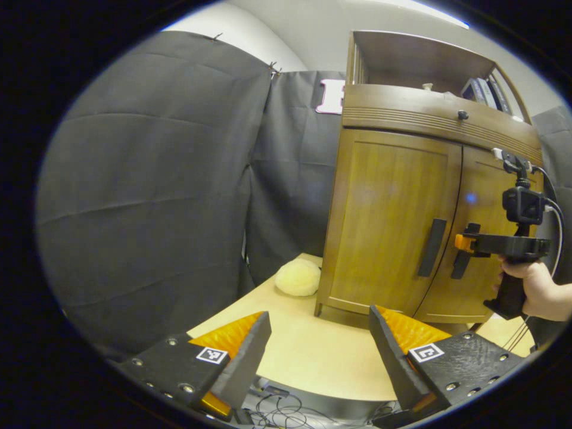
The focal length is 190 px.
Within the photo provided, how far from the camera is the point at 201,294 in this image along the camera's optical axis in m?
0.895

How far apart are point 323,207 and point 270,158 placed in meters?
0.477

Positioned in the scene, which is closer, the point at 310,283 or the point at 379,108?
the point at 379,108

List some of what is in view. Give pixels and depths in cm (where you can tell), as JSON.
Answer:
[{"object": "wooden shoe cabinet", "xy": [395, 196], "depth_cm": 37.6}, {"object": "knob", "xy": [463, 114]}, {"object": "light wooden table", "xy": [317, 363]}]

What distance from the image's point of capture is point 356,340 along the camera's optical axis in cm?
45.3

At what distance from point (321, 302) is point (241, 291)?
0.839 m

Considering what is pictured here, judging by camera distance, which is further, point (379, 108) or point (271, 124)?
point (271, 124)

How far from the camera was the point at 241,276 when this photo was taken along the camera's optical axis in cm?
119.2

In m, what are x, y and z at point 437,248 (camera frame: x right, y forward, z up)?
(0.341, 0.329, -0.091)

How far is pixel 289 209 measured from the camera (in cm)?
114.7

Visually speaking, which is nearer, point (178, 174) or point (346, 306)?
point (346, 306)

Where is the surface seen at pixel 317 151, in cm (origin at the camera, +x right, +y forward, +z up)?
(17.6, 104.7, 41.9)

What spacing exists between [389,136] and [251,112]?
976 mm

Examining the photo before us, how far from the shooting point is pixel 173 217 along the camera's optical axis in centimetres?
75.1

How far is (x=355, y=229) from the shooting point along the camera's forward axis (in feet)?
1.421

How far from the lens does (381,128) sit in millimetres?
368

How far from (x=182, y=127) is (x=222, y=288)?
0.984 meters

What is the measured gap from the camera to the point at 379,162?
15.03 inches
